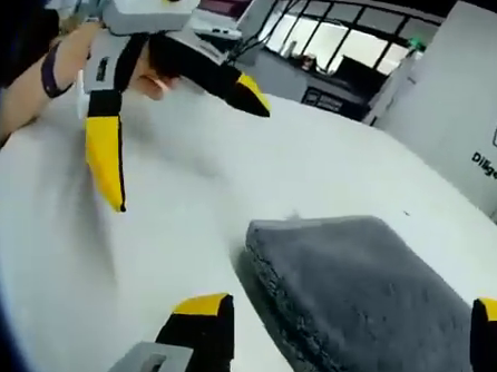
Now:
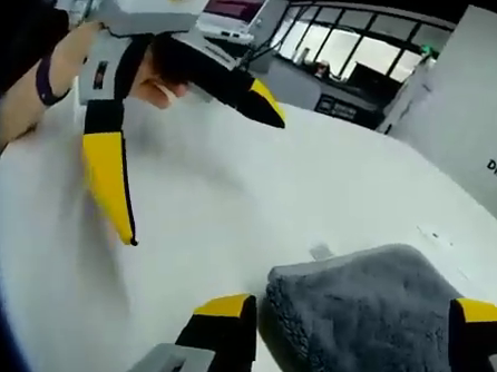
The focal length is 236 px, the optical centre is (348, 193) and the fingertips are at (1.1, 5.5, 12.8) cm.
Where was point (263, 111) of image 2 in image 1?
[249, 102]
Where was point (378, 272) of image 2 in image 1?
[347, 236]
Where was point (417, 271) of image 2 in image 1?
[384, 240]
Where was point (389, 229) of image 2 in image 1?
[363, 206]
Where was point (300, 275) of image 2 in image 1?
[276, 229]
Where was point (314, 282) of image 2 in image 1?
[288, 237]
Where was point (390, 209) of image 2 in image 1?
[365, 189]
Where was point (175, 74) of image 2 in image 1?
[169, 68]
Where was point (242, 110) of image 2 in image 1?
[229, 101]
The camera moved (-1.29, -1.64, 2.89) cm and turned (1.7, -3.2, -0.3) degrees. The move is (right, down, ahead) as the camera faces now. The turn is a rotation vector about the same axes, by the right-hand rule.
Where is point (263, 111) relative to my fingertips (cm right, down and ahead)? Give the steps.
Same point in image 1: (249, 102)
Lens distortion: too large to triangulate
Depth ≈ 19.0 cm
Right of the camera ≈ -7.5 cm
Down from the camera ≈ -7.3 cm
From the fingertips = (right, down, depth) - fingertips = (-7.5, -7.3, 19.0) - (1.1, 5.5, 12.8) = (-8.6, -12.8, 6.2) cm
Would closing now pinch that exact spot? no
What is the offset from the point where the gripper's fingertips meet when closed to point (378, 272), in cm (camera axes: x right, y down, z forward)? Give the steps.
Same point in image 1: (347, 236)
Lens distortion: too large to triangulate
Depth ≈ 17.6 cm
Right of the camera ≈ 2.4 cm
Down from the camera ≈ 6.1 cm
From the fingertips = (right, down, depth) - fingertips = (2.4, 6.1, 17.6) - (1.1, 5.5, 12.8) = (1.3, 0.6, 4.8) cm
Would closing now pinch that exact spot? no
